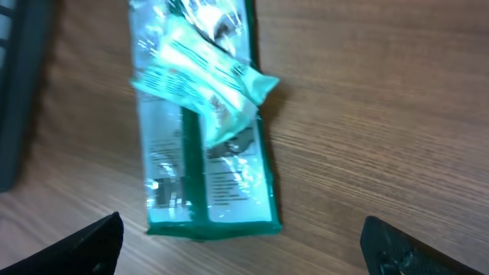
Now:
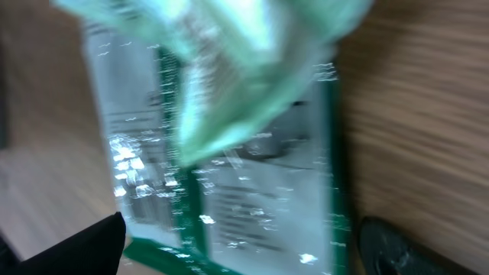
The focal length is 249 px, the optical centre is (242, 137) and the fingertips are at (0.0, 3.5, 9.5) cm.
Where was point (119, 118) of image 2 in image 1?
[156, 143]
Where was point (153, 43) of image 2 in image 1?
[182, 106]
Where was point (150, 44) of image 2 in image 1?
[179, 106]
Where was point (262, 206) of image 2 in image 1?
[235, 179]
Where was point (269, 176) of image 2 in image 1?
[238, 161]
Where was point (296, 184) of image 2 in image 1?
[251, 162]
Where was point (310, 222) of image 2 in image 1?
[258, 180]
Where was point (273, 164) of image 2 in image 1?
[240, 155]
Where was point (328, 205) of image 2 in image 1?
[265, 169]
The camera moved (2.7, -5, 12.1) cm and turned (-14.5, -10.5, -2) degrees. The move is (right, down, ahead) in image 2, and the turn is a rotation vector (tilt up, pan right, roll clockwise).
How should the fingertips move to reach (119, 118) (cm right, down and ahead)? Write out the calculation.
In image 1: (156, 143)
Lens distortion: small
With the camera's turn undone = (156, 143) rotated by (14.5, 10.5, 2) degrees = (204, 78)
Disparity in x = 204 - 119 = 85 px
Pixels from centre = 204 - 242 = -38 px
Depth = (focal length * move right - pixels from centre * move ahead) / disparity = (249 * 2.7 - (-38) * 12.1) / 85 = (672.3 - (-459.8)) / 85 = 1132.1 / 85 = 13.3 cm
Right of the camera = (x - centre x) * depth / focal length = (119 - 242) * 13.3 / 249 = -6.6 cm
Down from the camera = (y - centre y) * depth / focal length = (118 - 137) * 13.3 / 249 = -1.0 cm
Offset = (right, down, depth) - fingertips = (-6.6, -1.0, 13.3) - (0.0, 3.5, 9.5) = (-6.6, -4.5, 3.8) cm
If I closed now, would that point be between the fingertips? no
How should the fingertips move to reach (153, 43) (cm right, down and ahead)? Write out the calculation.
In image 1: (182, 106)
Lens distortion: small
With the camera's turn undone = (182, 106) rotated by (14.5, 10.5, 2) degrees = (229, 39)
Disparity in x = 229 - 153 = 76 px
Pixels from centre = 229 - 242 = -13 px
Depth = (focal length * move right - pixels from centre * move ahead) / disparity = (249 * 2.7 - (-13) * 12.1) / 76 = (672.3 - (-157.3)) / 76 = 829.6 / 76 = 10.9 cm
Right of the camera = (x - centre x) * depth / focal length = (153 - 242) * 10.9 / 249 = -3.9 cm
Down from the camera = (y - centre y) * depth / focal length = (43 - 137) * 10.9 / 249 = -4.1 cm
Offset = (right, down, depth) - fingertips = (-3.9, -4.1, 10.9) - (0.0, 3.5, 9.5) = (-3.9, -7.6, 1.4) cm
If I closed now, would that point be between the fingertips? no
